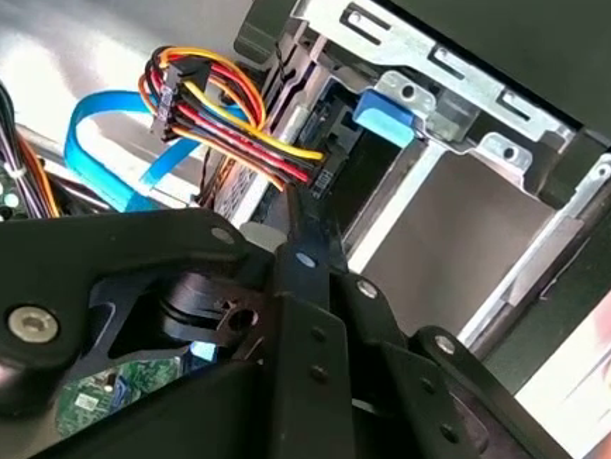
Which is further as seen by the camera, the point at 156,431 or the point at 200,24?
the point at 200,24

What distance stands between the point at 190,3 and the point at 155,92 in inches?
5.71

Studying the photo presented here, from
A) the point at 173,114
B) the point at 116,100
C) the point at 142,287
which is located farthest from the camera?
the point at 116,100

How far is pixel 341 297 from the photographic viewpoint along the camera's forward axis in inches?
4.97

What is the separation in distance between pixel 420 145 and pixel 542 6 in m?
0.048

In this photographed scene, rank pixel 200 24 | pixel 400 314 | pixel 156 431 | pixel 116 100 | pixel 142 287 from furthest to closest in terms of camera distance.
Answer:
pixel 200 24 → pixel 400 314 → pixel 116 100 → pixel 142 287 → pixel 156 431

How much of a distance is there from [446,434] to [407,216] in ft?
0.708

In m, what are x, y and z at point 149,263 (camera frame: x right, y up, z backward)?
(-0.027, -0.006, -0.097)

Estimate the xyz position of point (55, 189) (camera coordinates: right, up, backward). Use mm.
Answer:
(-115, 19, -249)

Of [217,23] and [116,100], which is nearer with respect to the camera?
[116,100]

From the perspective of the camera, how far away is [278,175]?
0.164 m

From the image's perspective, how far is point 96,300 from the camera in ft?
0.292

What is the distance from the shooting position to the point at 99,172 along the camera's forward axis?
144mm

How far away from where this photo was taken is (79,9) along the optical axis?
0.279m

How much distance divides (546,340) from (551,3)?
0.096 metres

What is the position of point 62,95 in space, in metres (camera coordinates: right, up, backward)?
(-0.131, 0.073, -0.294)

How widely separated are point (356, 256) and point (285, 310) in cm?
8.2

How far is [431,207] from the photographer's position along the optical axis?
279 mm

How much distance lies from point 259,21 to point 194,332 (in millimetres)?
74

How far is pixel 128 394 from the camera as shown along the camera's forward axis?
338mm

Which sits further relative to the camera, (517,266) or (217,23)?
(217,23)

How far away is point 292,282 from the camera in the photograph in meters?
0.113

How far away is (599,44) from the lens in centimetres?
14.0
